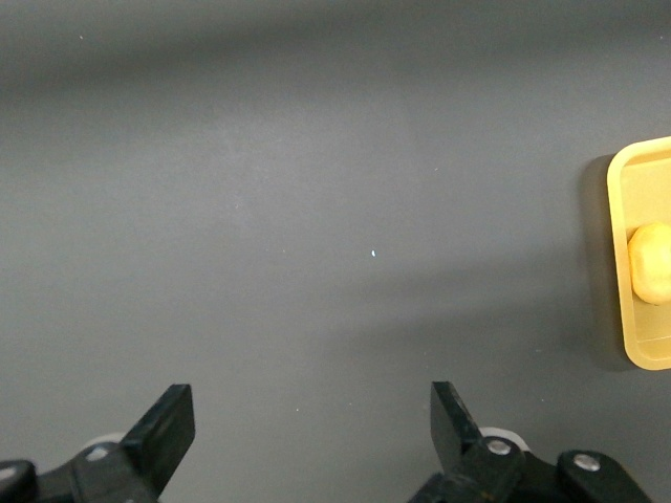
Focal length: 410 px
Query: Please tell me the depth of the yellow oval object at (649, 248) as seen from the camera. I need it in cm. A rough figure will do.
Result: 44
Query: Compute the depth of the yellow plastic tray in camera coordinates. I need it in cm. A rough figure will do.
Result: 47
